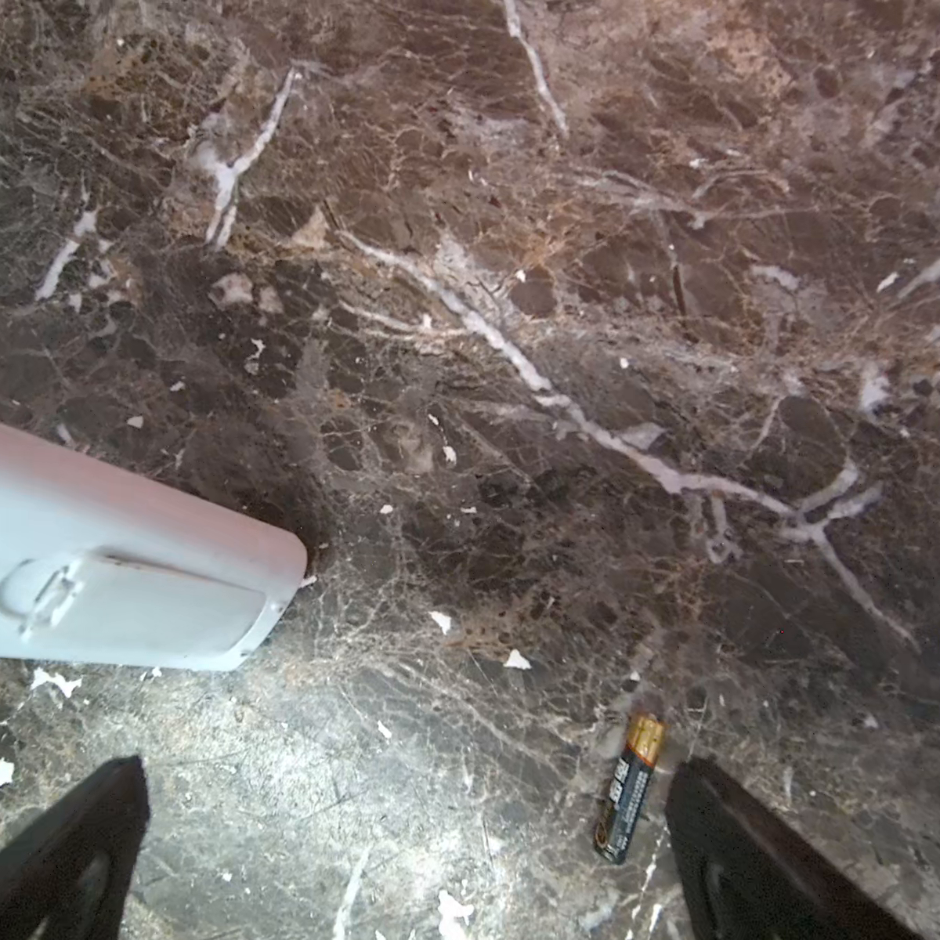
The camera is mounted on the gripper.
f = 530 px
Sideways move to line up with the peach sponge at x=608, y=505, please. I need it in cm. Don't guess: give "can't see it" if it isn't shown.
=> can't see it
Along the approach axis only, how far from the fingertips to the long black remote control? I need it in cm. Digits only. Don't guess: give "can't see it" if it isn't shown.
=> can't see it
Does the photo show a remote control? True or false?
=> true
